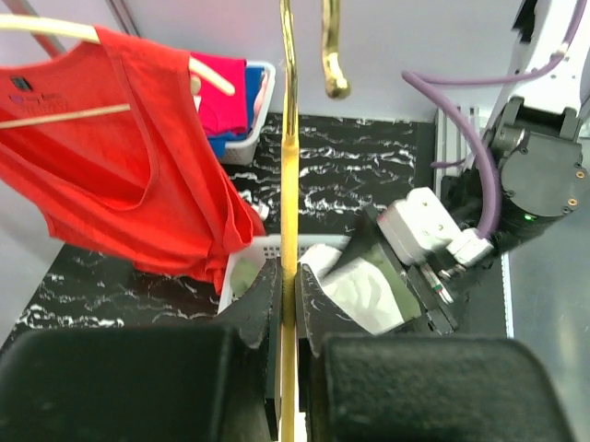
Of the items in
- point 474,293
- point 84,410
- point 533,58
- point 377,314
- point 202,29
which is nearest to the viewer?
point 84,410

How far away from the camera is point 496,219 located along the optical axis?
273 millimetres

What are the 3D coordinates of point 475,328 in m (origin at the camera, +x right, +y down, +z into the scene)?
(0.292, 0.170, 0.581)

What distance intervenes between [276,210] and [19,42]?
0.534m

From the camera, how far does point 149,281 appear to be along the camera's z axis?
691mm

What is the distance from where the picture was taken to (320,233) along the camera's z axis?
70.6 centimetres

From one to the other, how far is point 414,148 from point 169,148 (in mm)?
570

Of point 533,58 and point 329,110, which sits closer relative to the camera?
point 533,58

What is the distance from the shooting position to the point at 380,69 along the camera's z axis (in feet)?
2.623

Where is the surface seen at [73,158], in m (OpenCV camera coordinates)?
(-0.299, -0.088, 0.477)

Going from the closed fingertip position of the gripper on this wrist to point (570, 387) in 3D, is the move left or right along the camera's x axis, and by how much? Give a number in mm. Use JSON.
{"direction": "right", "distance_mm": 27}

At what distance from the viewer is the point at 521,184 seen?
0.255m

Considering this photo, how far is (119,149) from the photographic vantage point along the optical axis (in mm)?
456

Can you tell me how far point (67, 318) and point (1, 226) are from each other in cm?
19.8

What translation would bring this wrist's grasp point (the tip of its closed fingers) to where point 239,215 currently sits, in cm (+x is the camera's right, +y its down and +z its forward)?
(-7.9, -3.1, 36.1)

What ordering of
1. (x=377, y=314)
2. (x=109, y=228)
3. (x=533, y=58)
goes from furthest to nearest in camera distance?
(x=109, y=228) > (x=377, y=314) > (x=533, y=58)

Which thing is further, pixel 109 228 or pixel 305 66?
pixel 305 66

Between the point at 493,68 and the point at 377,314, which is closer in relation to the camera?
the point at 377,314

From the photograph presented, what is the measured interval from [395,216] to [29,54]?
725 millimetres

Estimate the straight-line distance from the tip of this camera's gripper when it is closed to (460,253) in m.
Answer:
0.165

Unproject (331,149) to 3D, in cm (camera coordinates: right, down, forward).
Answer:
(7.9, -16.9, 81.4)

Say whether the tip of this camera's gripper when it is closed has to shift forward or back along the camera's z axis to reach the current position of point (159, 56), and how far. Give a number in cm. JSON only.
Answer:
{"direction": "forward", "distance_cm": 16.8}

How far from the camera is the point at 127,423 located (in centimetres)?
3.0

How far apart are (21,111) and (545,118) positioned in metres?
0.551

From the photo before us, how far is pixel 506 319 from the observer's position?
583 millimetres

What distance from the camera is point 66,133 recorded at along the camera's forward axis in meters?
0.432

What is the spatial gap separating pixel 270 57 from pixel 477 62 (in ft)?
1.477
